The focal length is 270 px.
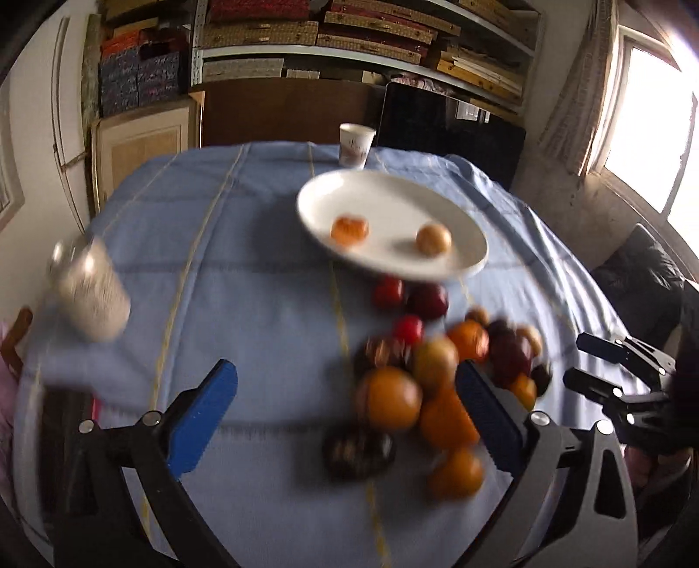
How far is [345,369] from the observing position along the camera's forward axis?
0.684 feet

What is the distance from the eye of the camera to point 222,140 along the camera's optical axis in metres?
1.054

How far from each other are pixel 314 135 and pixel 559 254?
1.177 meters

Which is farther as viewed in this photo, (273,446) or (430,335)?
(430,335)

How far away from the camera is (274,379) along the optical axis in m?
0.192

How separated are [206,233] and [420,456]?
1.067ft

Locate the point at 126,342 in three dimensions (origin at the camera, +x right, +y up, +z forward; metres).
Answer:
(-0.198, -0.049, 0.180)

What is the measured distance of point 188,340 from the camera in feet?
0.654

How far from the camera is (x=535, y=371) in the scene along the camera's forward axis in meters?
0.194

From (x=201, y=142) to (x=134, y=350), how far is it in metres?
1.224

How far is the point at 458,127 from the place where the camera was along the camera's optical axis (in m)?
1.160

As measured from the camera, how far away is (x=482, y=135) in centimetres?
120.5

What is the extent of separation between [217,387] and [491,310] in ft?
0.966

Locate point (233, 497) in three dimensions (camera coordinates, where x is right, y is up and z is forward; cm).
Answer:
(-7.3, -13.5, 12.3)

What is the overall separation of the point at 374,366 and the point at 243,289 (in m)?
0.145

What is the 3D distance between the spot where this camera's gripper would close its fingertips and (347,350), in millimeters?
92

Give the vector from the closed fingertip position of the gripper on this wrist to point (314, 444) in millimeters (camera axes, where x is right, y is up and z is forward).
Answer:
(-21, -73, 32)

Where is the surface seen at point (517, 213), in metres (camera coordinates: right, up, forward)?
(0.393, 0.170, 0.506)

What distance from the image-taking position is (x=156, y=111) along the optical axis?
0.808 m

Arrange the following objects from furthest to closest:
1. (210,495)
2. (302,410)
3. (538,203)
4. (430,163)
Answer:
1. (538,203)
2. (430,163)
3. (302,410)
4. (210,495)

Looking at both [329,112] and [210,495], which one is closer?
[210,495]

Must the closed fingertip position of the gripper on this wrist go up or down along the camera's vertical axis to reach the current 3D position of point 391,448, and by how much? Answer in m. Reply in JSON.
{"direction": "down", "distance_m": 0.070}

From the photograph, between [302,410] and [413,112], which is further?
[413,112]

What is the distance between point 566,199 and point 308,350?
171.7cm

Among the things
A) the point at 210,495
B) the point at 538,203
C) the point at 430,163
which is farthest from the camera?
the point at 538,203

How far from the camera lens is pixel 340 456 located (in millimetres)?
144

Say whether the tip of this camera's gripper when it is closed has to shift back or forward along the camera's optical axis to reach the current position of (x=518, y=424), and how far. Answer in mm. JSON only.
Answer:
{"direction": "back", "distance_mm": 68}
